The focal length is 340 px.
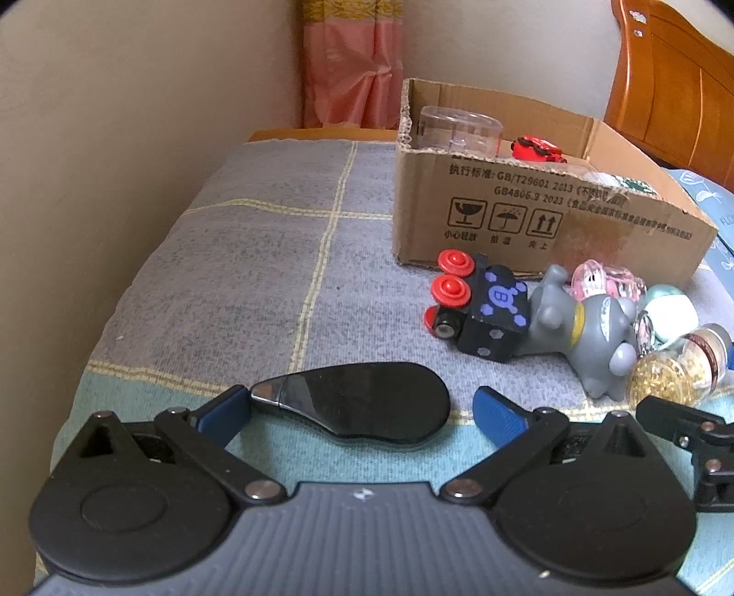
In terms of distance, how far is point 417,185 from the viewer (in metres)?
0.16

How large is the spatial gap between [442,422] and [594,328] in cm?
8.5

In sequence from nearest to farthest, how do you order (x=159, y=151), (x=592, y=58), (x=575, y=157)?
1. (x=159, y=151)
2. (x=575, y=157)
3. (x=592, y=58)

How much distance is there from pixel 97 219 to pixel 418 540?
1.005 feet

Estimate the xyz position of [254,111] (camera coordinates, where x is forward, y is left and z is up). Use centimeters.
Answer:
(48.6, 18.3, 33.1)

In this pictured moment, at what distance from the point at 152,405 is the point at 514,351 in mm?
181

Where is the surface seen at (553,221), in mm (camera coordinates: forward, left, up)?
(168, -108, 50)

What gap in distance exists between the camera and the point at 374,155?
1.038 feet

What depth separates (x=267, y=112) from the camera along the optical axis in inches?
21.15

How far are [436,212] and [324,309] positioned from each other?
0.08m

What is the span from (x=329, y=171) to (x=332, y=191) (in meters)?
0.04

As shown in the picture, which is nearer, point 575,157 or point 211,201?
point 211,201

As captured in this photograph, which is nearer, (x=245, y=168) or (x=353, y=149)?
(x=245, y=168)

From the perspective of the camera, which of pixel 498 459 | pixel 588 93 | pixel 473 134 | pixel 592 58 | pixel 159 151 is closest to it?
pixel 498 459

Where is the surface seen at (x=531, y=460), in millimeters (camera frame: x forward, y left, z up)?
(69, -40, -36)

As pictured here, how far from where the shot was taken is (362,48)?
22.59 inches

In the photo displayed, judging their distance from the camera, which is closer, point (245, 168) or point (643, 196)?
point (643, 196)

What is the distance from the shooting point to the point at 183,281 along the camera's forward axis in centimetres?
19.2

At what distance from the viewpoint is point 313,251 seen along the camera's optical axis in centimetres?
21.5

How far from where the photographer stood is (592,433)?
0.260 feet

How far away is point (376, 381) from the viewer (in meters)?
0.14

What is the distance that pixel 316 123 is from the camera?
73.2 cm

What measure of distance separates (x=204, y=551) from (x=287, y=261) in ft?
0.60
